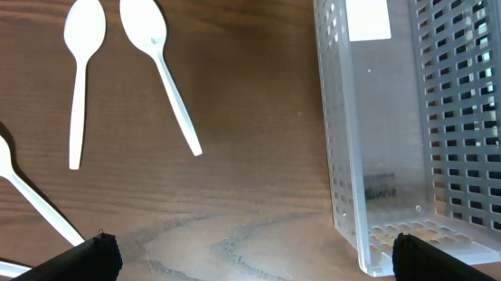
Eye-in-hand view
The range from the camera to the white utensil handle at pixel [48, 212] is 27.6 centimetres.
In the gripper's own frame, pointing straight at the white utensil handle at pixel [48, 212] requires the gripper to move down.
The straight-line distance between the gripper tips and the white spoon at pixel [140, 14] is 27.2 centimetres.
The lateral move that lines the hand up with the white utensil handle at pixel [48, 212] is 19.4 centimetres left.
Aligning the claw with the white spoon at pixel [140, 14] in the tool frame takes 10.9 centimetres left and 6.3 centimetres up.
